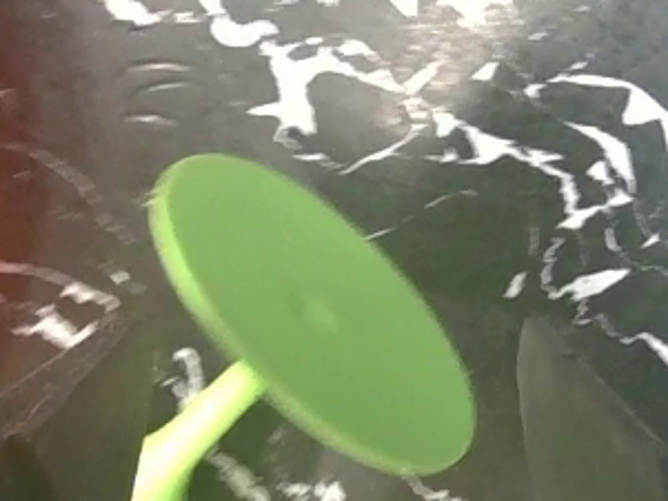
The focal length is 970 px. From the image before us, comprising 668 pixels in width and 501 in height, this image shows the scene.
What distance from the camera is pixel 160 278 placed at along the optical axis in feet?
0.771

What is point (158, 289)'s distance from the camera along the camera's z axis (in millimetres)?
236

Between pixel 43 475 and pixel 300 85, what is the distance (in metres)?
0.123

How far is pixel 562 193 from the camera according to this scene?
200mm

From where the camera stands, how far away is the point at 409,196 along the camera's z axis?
0.210m

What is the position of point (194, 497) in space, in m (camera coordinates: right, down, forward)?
(-0.036, 0.063, 0.249)

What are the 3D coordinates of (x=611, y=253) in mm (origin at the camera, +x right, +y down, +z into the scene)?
(58, 1, 200)

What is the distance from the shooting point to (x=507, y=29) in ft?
0.639

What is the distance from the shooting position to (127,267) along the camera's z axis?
0.777 feet

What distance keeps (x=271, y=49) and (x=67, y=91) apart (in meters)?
0.053

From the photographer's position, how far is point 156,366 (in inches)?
9.51

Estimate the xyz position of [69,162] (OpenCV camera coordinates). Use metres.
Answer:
(-0.064, -0.021, 0.234)

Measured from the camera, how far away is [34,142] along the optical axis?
9.28 inches

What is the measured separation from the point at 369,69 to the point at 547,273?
0.058 m

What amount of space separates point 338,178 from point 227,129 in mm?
28

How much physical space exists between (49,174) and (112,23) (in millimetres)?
42

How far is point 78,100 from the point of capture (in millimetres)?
229
